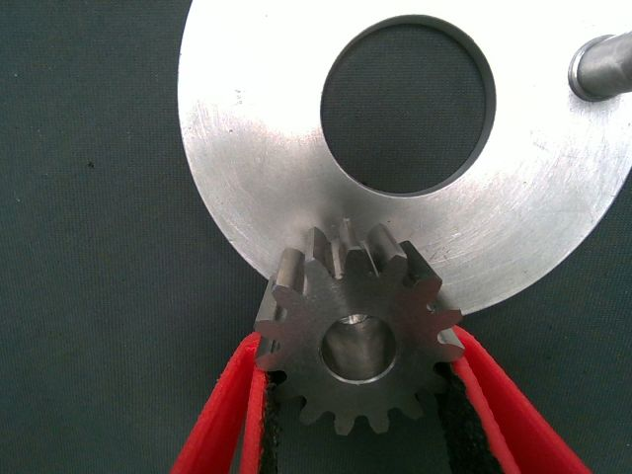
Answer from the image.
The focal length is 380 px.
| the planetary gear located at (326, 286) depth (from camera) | 7 cm |
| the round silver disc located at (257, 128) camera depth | 12 cm |
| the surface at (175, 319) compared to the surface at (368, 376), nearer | the surface at (368, 376) |
